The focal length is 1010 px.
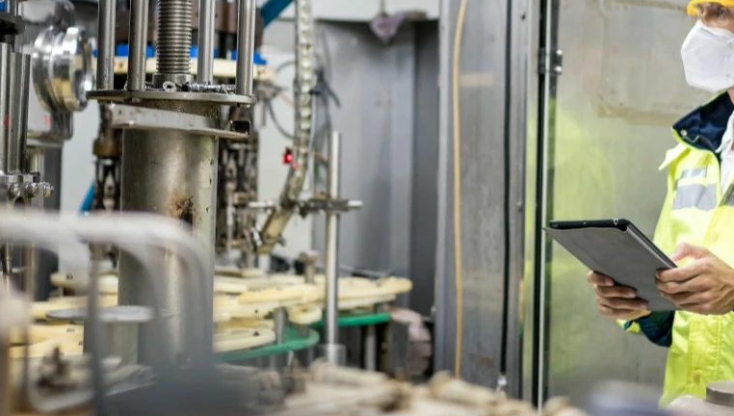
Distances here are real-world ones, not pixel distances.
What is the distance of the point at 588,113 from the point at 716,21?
620 mm

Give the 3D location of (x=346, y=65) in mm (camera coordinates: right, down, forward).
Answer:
(-94, -653, 4646)

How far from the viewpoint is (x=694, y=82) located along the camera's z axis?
2.19 metres

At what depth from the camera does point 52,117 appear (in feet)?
9.18

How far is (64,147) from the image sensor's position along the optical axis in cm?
411

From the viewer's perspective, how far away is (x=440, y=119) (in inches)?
121

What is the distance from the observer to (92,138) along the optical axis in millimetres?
4209

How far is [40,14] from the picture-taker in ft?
9.32

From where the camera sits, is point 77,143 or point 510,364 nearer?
point 510,364

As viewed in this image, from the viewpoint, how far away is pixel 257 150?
3465mm

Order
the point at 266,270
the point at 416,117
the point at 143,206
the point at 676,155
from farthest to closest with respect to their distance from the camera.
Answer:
the point at 416,117
the point at 266,270
the point at 676,155
the point at 143,206

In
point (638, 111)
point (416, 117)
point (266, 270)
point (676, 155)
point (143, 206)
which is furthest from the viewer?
point (416, 117)

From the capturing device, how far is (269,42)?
14.5 ft

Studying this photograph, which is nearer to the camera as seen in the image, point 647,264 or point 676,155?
point 647,264

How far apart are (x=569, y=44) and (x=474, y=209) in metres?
0.56

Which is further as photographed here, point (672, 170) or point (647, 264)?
point (672, 170)

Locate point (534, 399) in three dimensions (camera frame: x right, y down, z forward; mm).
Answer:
(443, 505, 2673)

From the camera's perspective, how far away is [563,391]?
2719 mm

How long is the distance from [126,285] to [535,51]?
4.62 feet

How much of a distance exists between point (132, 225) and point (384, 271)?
13.4ft

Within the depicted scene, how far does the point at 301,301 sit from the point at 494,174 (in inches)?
26.9

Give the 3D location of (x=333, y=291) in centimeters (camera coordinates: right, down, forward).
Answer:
(-10, 25, 313)

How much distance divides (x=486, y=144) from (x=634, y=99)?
0.44 m
